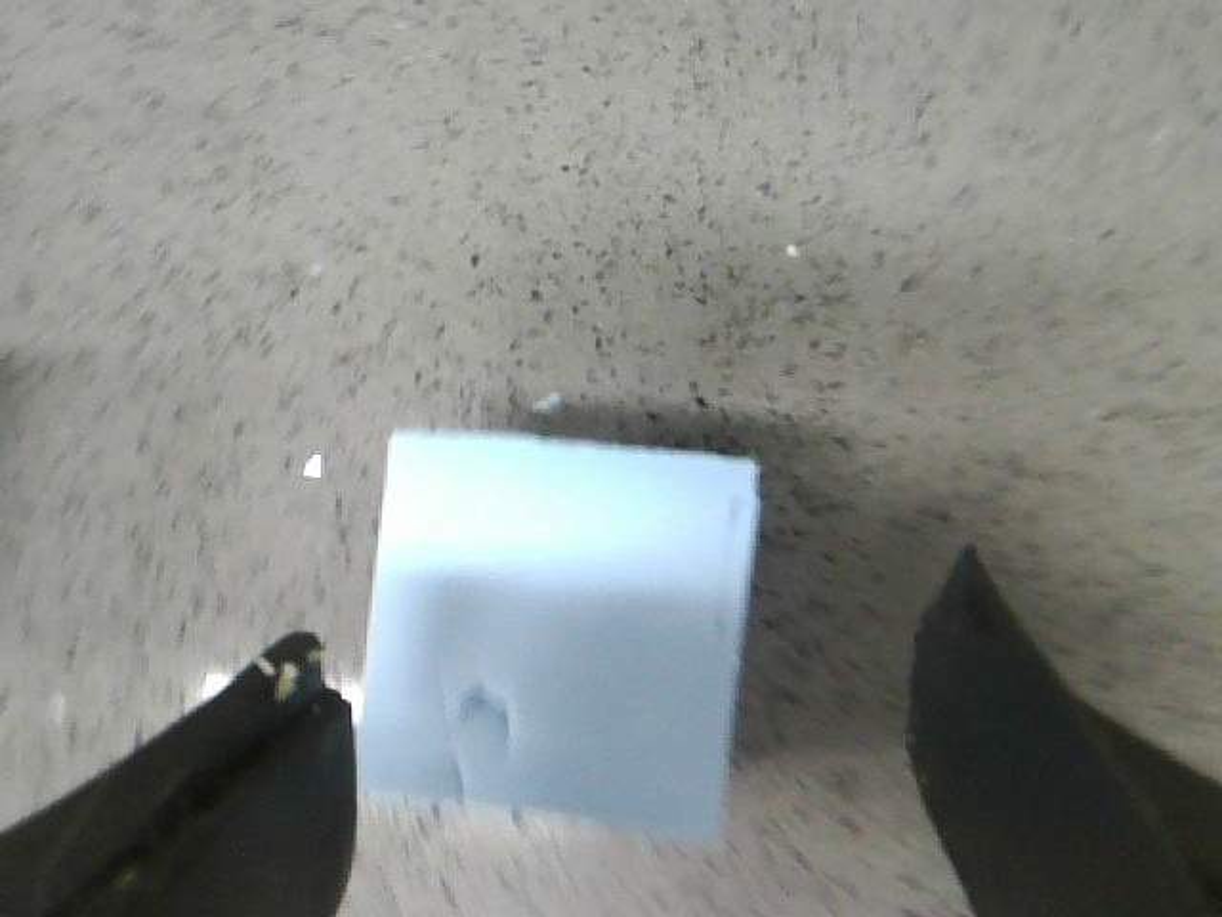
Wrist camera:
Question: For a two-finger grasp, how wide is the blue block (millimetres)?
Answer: Approx. 57 mm

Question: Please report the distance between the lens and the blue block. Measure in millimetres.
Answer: Approx. 146 mm

